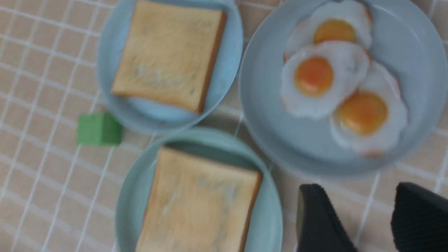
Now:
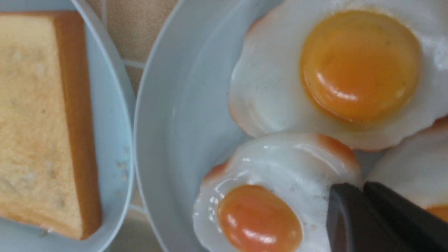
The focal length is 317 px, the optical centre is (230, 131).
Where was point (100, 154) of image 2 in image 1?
[214, 76]
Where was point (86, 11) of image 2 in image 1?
[234, 12]
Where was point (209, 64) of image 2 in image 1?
[278, 36]
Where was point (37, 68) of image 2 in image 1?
[206, 29]
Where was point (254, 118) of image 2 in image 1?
[293, 57]
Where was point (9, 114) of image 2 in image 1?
[183, 48]
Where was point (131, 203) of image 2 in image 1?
[221, 103]
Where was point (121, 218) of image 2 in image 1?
[224, 94]
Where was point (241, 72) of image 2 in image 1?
[291, 39]
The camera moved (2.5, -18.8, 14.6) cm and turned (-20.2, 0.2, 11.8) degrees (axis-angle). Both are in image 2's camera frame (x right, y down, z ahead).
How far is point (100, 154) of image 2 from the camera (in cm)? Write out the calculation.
Match in image 1: (214, 76)
Lens distortion: small
Corrected for the turn = (214, 76) rotated by (20.2, -0.2, -11.8) degrees = (186, -46)
Parallax in y = -46 - 154 = -200 px
Pixels from centre = -46 - 131 = -177 px
Depth = (focal length × move down - pixels from centre × move ahead) / parallax = (317 × (-18.8) - (-177) × 14.6) / (-200) = (-5959.6 - (-2584.2)) / (-200) = -3375.4 / (-200) = 16.9 cm
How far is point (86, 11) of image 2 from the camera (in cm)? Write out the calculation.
Match in image 1: (234, 12)
Lens distortion: small
Corrected for the turn = (234, 12) rotated by (20.2, -0.2, -11.8) degrees = (190, -139)
Parallax in y = -139 - 11 = -150 px
Pixels from centre = -139 - 131 = -270 px
Depth = (focal length × move down - pixels from centre × move ahead) / parallax = (317 × (-18.8) - (-270) × 14.6) / (-150) = (-5959.6 - (-3942)) / (-150) = -2017.6 / (-150) = 13.5 cm
